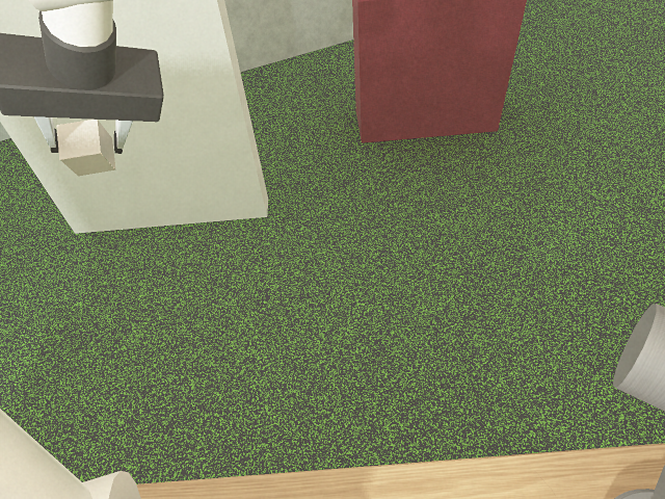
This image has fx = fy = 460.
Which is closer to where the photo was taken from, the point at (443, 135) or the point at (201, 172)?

The point at (201, 172).

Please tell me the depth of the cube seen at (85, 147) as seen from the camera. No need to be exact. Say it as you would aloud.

Fifty-six centimetres.

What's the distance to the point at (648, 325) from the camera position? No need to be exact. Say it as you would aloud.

Forty-four centimetres.

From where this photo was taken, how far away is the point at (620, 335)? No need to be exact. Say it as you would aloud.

One hundred fifty-four centimetres.

